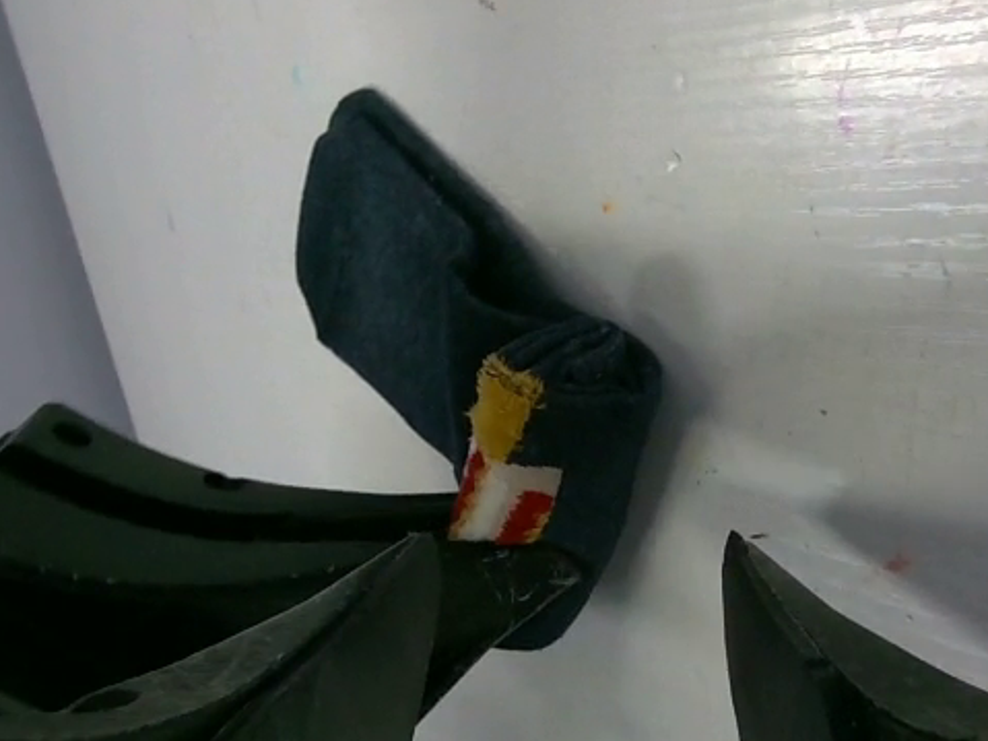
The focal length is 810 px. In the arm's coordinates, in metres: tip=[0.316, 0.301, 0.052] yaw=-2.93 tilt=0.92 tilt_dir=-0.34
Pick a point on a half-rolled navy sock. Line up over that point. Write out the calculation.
Half-rolled navy sock: at (533, 391)
Going straight down, the gripper lands at: (721, 491)
Error right in the image ≈ -0.016 m
Error up in the image ≈ 0.027 m
Image right, in the arm's axes = (cos(yaw), sin(yaw)) = (cos(-2.93), sin(-2.93)) = (-0.978, -0.210)
Image up, in the arm's axes = (-sin(yaw), cos(yaw)) = (0.210, -0.978)
Move = error right × image right + error up × image up = -0.016 × (-0.978, -0.210) + 0.027 × (0.210, -0.978) = (0.021, -0.023) m
Goal = tip + move = (0.316, 0.301) + (0.021, -0.023) = (0.337, 0.278) m
Distance to move = √(0.021² + (-0.023)²) = 0.031 m
Lined up to begin with (within 0.02 m)? 0.031 ≥ 0.02, so no
